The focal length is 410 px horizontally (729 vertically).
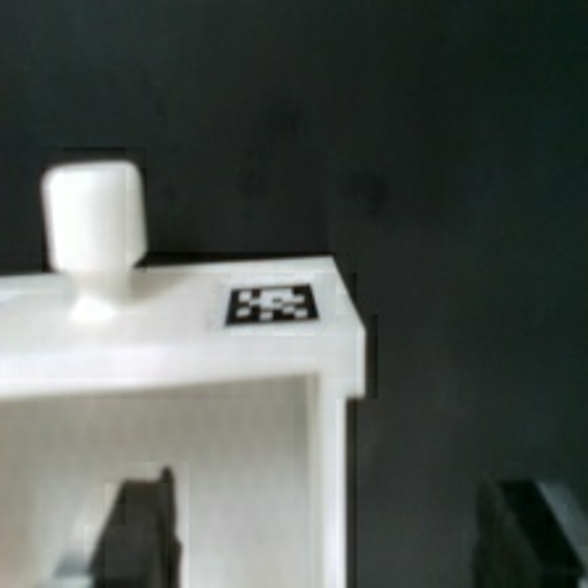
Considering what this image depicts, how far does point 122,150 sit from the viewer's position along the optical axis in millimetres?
111

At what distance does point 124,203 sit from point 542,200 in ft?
0.367

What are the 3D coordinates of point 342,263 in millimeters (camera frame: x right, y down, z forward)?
(13, -4, 120)

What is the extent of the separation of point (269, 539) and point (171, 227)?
0.062 meters

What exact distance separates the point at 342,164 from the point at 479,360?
5.5 cm

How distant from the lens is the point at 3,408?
0.120m

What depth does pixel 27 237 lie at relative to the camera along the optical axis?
11.3 cm

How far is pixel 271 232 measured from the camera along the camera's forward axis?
0.384 ft

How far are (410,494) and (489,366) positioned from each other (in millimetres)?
33

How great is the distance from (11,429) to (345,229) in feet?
0.335

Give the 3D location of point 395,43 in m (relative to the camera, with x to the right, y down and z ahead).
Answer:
(0.026, -0.037, 0.111)

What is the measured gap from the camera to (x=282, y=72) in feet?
0.362

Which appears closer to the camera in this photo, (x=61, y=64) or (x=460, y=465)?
(x=61, y=64)

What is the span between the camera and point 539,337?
127 millimetres

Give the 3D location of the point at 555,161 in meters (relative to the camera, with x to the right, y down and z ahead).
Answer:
(0.073, -0.021, 0.118)

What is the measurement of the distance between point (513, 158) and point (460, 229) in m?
0.018

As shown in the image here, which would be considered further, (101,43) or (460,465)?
(460,465)

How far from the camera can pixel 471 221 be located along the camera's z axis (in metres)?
0.120

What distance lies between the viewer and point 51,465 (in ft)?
0.404

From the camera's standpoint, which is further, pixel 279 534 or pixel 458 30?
pixel 279 534

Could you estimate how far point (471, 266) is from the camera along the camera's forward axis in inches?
4.80
